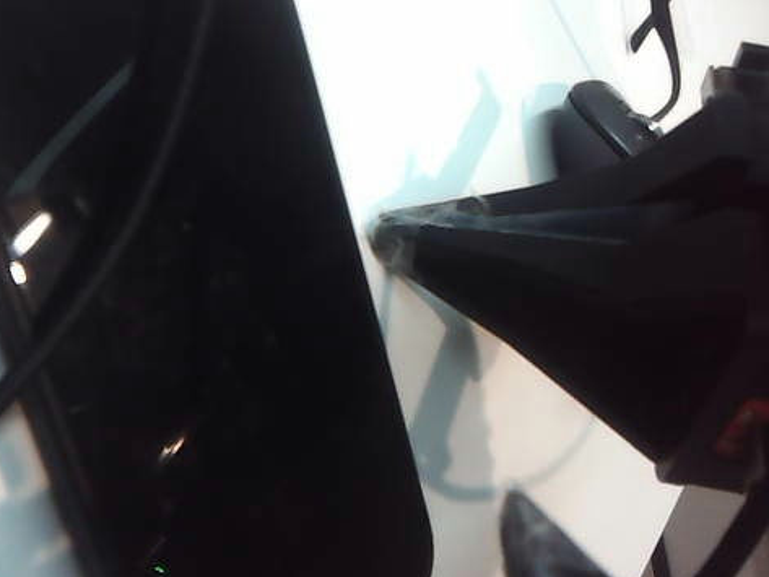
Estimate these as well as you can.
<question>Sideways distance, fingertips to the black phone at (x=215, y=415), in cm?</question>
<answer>0.5 cm left</answer>
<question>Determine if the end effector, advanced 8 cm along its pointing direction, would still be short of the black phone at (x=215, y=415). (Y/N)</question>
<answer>N</answer>
